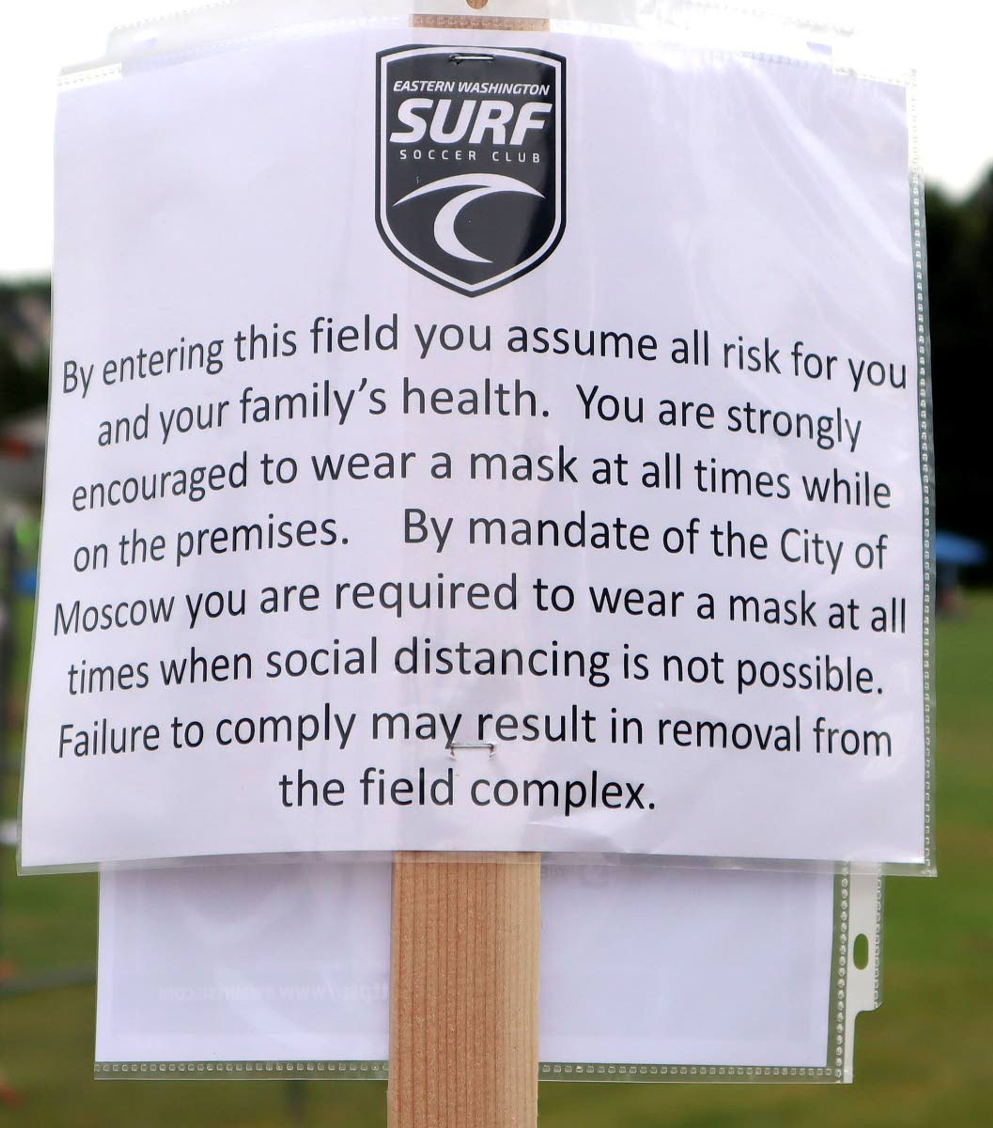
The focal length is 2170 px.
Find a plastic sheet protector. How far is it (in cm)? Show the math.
Location: (597, 937)
Edges: (102, 971), (874, 977)
Size in pixels = sqrt((874 - 102)^2 + (977 - 971)^2) = 772 px
Physical size ≈ 23.3 cm
Depth = focal length * physical size / size in pixels = 2170 * 23.3 / 772 = 65.5 cm
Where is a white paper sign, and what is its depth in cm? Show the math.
Location: (481, 458)
Edges: (49, 485), (921, 424)
Size in pixels = sqrt((921 - 49)^2 + (485 - 424)^2) = 874 px
Physical size ≈ 26.3 cm
Depth = focal length * physical size / size in pixels = 2170 * 26.3 / 874 = 65.3 cm
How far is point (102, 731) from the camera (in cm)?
66.3
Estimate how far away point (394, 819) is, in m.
0.631
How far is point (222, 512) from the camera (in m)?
0.654
